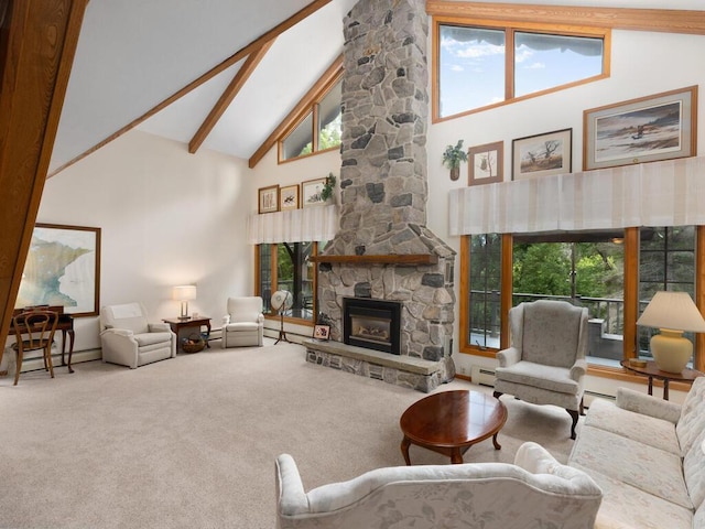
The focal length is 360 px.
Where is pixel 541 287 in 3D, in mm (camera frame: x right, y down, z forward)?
(2217, 265, 4180)

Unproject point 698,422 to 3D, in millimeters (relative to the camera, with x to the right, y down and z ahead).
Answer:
(1933, 882, 1987)

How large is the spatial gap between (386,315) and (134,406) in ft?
9.89

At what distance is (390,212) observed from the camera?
4.78 meters

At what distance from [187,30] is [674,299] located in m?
3.83

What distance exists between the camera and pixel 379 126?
193 inches

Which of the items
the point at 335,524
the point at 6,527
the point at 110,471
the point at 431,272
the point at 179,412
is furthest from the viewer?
the point at 431,272

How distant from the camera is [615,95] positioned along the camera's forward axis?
3.63 meters

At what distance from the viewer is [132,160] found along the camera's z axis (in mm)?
5824

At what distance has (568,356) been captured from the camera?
3.60 m

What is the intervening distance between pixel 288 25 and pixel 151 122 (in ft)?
16.7

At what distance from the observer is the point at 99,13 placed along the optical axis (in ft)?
4.82

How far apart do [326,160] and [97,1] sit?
16.3ft

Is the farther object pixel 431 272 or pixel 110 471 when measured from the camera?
pixel 431 272

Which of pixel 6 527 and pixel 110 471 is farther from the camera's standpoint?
pixel 110 471

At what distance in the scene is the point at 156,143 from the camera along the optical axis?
6113 mm

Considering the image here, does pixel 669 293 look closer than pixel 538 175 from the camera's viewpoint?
Yes

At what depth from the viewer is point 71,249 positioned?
5.17 m

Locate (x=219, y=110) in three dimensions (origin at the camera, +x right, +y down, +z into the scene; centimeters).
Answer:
(-227, -263, 609)

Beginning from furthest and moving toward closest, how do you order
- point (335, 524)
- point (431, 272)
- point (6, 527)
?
1. point (431, 272)
2. point (6, 527)
3. point (335, 524)

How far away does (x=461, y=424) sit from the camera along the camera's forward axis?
253 centimetres

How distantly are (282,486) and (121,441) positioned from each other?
2.56 metres

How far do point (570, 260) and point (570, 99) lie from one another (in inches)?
69.5
